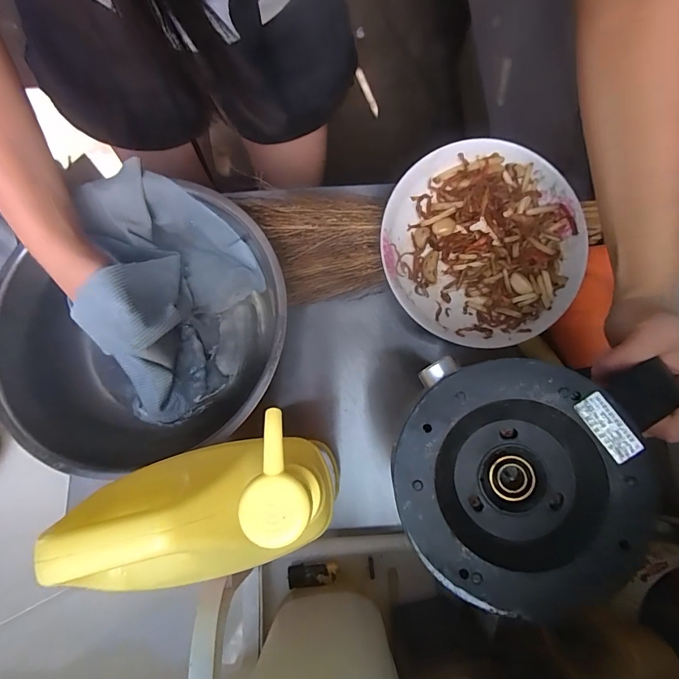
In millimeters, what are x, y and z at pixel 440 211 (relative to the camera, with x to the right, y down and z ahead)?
(98, -123, 395)

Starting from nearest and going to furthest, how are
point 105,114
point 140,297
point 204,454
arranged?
1. point 204,454
2. point 140,297
3. point 105,114

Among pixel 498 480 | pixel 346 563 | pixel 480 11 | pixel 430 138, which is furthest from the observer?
pixel 430 138

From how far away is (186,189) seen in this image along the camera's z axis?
0.382 metres

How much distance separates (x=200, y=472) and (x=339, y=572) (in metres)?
0.214

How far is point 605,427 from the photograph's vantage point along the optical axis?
21.2 cm

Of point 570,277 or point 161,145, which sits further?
point 161,145

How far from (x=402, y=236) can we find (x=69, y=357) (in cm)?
34.8

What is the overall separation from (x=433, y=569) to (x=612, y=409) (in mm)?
125

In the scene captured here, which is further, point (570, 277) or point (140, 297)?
point (570, 277)

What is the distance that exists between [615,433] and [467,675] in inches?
6.58

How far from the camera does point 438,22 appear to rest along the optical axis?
4.793 ft

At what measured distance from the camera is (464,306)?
40.0 centimetres

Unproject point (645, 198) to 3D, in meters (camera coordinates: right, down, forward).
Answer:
(0.205, -0.095, 0.275)

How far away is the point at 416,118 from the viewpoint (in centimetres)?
139.1

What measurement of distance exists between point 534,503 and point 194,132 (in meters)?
0.527

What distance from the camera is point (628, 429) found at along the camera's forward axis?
21.0cm

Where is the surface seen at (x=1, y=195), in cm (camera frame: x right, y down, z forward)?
(-25.4, -10.8, 30.8)

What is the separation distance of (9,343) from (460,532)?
1.338 ft

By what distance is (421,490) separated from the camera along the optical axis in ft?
0.721

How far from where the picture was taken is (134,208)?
0.387 m

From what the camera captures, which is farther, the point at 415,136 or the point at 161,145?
the point at 415,136

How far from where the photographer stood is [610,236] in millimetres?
299
